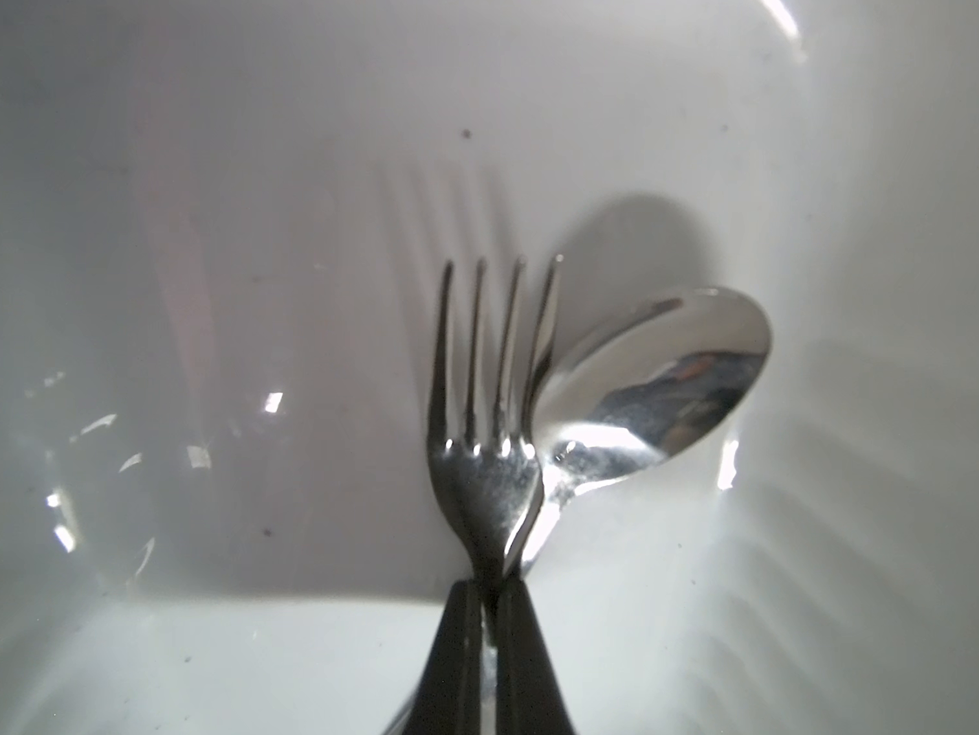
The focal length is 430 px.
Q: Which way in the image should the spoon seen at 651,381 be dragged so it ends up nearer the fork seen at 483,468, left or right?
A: left
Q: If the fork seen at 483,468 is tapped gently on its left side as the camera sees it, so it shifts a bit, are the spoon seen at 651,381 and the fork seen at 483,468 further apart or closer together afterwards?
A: closer together
